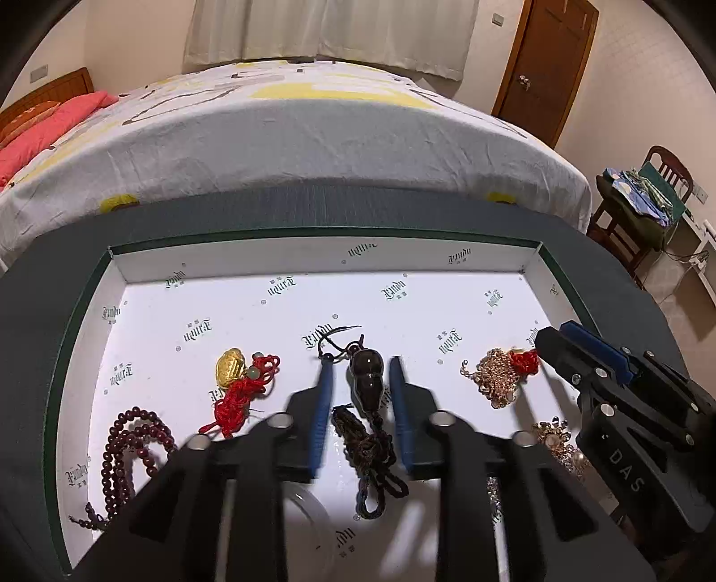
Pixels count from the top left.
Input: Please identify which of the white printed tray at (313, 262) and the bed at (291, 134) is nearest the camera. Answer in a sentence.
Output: The white printed tray is in front.
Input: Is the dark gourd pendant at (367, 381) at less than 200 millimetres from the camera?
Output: Yes.
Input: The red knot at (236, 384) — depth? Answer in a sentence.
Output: It's about 114 millimetres away.
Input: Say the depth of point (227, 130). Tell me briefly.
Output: Estimated at 248 millimetres.
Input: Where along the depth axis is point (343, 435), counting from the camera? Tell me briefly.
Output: About 115 millimetres.
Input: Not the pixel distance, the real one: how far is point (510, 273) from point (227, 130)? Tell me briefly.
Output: Somewhere around 336 millimetres.
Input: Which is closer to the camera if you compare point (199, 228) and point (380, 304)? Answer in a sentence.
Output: Point (380, 304) is nearer.
